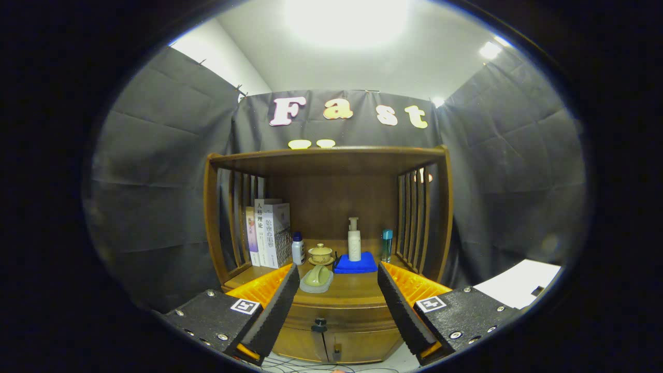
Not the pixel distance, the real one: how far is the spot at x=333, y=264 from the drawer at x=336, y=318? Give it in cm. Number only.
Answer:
25.0
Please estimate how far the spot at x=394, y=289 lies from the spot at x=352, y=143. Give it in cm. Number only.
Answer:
117.8
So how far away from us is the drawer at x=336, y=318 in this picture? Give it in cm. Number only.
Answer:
28.3
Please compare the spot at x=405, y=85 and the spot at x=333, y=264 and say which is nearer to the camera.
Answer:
spot at x=333, y=264
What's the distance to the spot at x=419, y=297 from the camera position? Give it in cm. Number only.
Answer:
7.7
